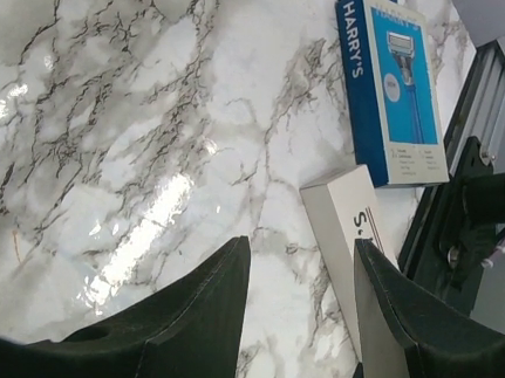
- How far forward until the jaws are level with the box at (394, 114), in cm? Leave out the unit.
= 25.8
- Need the left-right offset of the box at (394, 114) wrt the fingertips. Give it in cm. Leave out the unit. Use signs: + is right.
= 7.7
